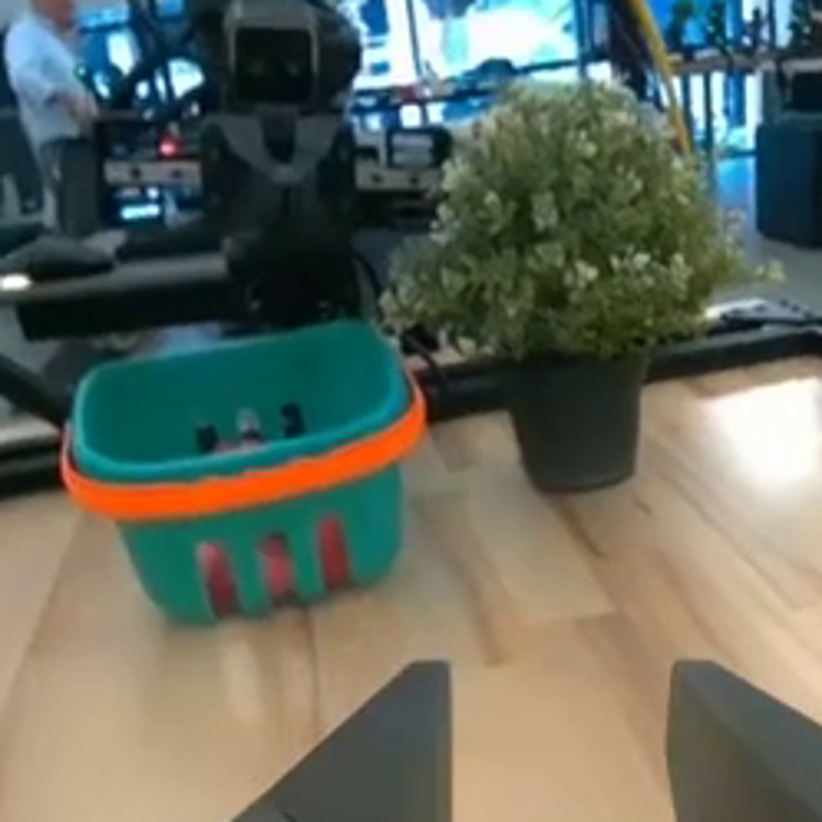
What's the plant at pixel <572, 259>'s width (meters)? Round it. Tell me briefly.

Measured across, the plant at pixel <572, 259> comes to 0.14 m.

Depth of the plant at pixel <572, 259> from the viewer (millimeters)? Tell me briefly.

From the viewpoint of this photo, the plant at pixel <572, 259> is 515 mm away.

